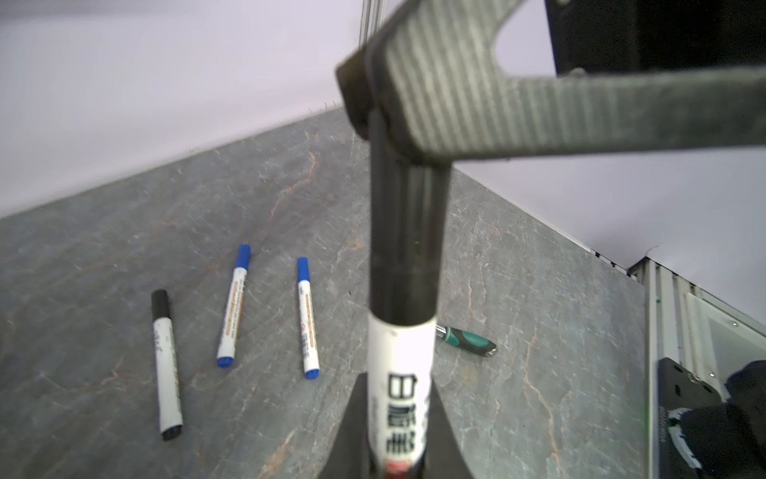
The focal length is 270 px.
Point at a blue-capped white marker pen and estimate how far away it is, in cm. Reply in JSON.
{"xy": [227, 345], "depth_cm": 26.2}
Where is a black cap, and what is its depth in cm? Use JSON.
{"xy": [160, 303], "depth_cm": 27.6}
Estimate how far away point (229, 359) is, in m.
0.26
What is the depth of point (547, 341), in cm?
35.5
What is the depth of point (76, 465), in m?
0.20
